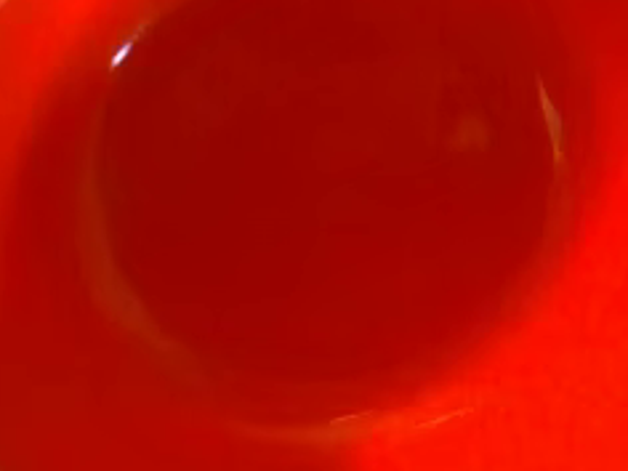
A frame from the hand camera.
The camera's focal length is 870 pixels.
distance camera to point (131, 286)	9.0 centimeters.
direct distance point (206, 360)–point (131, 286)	1.1 centimeters.
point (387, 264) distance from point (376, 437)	1.8 centimeters.
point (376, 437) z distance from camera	8.9 centimeters.
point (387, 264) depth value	9.3 centimeters.
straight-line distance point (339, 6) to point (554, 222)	3.1 centimeters.
